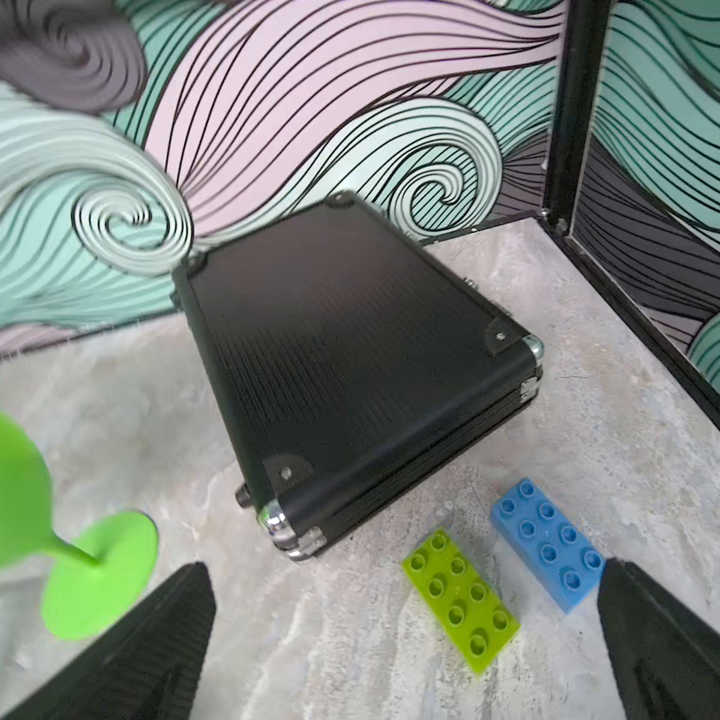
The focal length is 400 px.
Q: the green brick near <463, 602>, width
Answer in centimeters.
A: ~3.3 cm
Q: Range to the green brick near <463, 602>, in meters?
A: ~0.222 m
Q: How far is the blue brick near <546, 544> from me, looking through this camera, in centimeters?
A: ~23.6 cm
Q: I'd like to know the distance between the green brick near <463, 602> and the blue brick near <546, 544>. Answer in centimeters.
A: ~5.8 cm
